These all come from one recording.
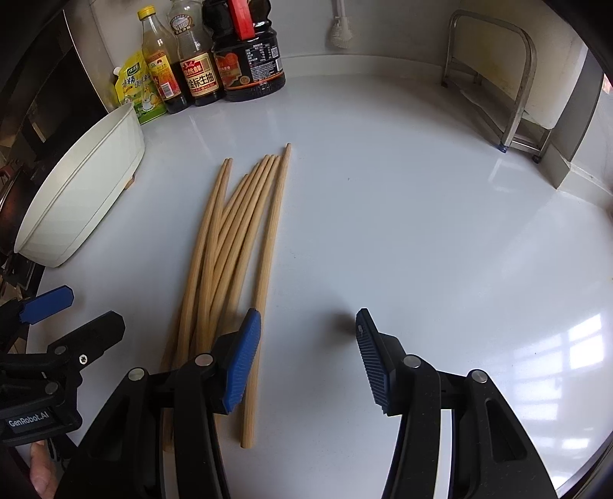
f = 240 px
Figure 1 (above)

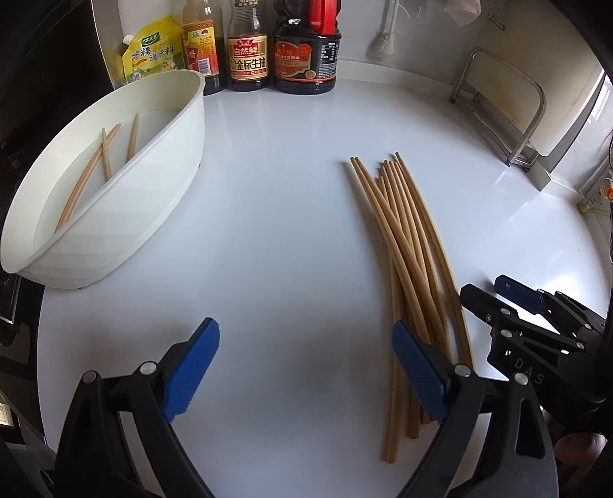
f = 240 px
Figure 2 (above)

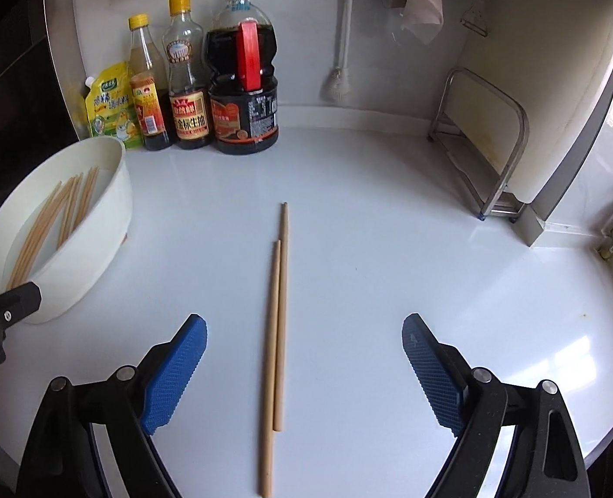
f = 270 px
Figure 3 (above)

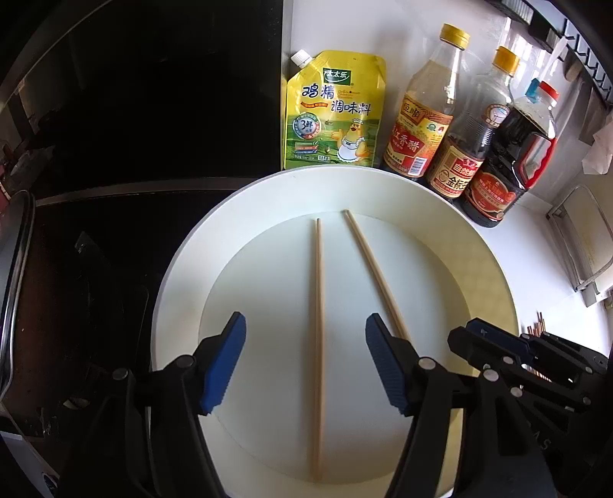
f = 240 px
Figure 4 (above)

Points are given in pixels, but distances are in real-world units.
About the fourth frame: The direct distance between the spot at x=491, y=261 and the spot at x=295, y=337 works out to 19 centimeters.
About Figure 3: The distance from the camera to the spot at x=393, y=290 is 25 centimeters.
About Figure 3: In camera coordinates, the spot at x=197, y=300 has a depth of 23 centimeters.
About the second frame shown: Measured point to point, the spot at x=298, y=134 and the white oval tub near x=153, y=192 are 17 centimeters apart.
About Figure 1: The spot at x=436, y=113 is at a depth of 23 centimeters.
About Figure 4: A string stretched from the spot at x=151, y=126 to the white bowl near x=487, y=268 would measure 40 centimeters.
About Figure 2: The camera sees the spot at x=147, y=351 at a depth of 13 centimeters.
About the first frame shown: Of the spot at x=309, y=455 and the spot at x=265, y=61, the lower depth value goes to the spot at x=309, y=455.
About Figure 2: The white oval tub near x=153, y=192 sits 13 centimeters from the camera.
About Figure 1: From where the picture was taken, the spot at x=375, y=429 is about 10 centimeters away.
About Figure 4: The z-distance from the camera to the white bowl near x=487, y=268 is 18 centimeters.
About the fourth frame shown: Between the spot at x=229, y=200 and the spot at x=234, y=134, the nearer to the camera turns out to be the spot at x=229, y=200.
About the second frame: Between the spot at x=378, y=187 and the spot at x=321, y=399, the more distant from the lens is the spot at x=378, y=187.
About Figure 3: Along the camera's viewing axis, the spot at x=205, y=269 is 25 centimeters out.
